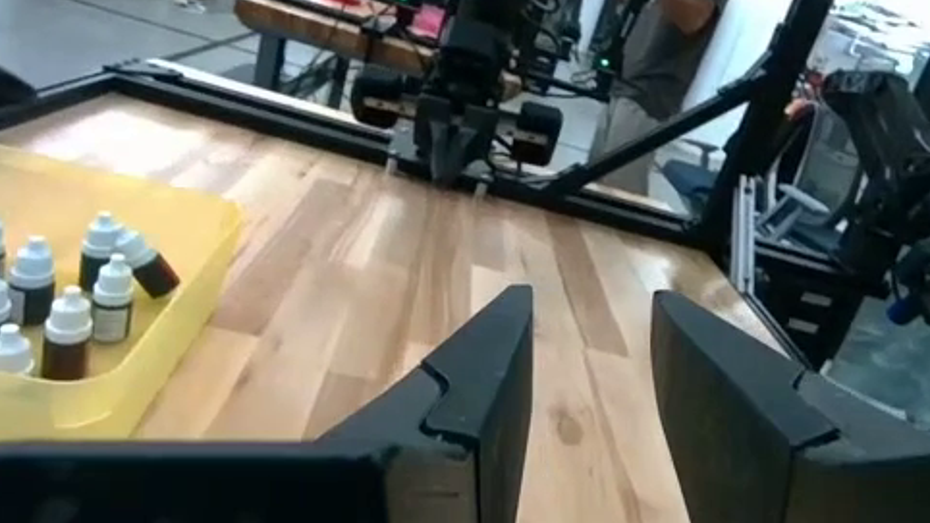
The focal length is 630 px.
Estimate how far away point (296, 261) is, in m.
0.437
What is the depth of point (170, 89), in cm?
63.4
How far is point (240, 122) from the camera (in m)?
0.641
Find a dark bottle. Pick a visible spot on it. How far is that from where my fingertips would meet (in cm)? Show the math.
Where the fingertips would meet: at (604, 321), depth ≈ 11.0 cm
Dark bottle: at (29, 276), depth ≈ 30.6 cm
Forward = object depth - fingertip depth = 30.6 - 11.0 = 19.6 cm
Right of the fingertips ≈ -26.7 cm
Down from the fingertips ≈ 1.3 cm
Straight-line distance = √(forward² + right² + down²) = √(19.6² + (-26.7)² + 1.3²) = 33.1 cm
